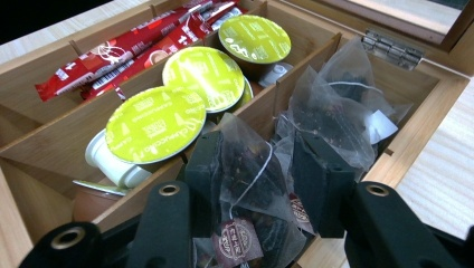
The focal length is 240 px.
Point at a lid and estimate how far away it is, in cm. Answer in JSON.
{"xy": [155, 124], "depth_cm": 12.1}
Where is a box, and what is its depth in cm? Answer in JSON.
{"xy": [48, 130], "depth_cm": 13.4}
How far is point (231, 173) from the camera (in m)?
0.104
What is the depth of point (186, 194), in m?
0.063
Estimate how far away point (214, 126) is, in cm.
14.2
